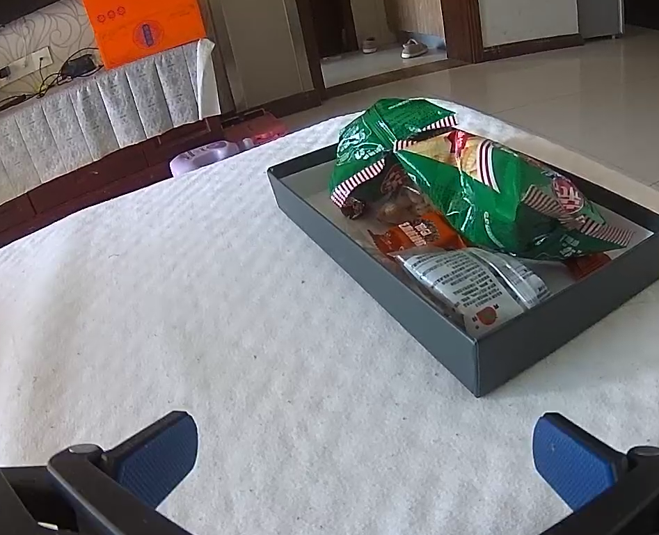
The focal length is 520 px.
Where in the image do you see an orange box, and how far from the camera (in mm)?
(145, 10), 1673 mm

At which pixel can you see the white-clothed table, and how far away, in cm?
[159,291], 42.1 cm

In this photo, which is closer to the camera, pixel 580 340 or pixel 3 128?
pixel 580 340

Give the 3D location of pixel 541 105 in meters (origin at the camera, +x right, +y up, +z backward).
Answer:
(0.882, 0.699, -1.993)

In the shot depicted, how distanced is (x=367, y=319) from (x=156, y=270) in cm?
21.8

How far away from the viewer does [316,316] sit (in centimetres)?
35.1

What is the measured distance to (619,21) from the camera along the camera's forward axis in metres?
2.99

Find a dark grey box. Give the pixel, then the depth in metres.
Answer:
(553, 315), 0.256 metres

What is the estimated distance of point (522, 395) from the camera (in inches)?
9.99

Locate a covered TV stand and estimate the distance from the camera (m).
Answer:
(76,131), 1.780 m

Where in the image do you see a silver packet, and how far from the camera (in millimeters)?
(472,277), 282 millimeters

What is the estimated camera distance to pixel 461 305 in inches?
10.77

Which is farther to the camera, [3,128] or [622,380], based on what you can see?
[3,128]

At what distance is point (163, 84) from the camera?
1.82 m

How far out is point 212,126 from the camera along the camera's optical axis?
2.00 m

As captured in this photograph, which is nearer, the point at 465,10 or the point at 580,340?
the point at 580,340

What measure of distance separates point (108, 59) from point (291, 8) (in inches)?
36.64

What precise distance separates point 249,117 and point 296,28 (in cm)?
49.1

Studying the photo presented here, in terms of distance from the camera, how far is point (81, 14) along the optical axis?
6.326ft

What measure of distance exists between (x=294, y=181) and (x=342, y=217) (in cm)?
7.5

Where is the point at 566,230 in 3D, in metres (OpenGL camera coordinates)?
(0.142, 0.024, -0.289)

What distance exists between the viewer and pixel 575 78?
89.19 inches
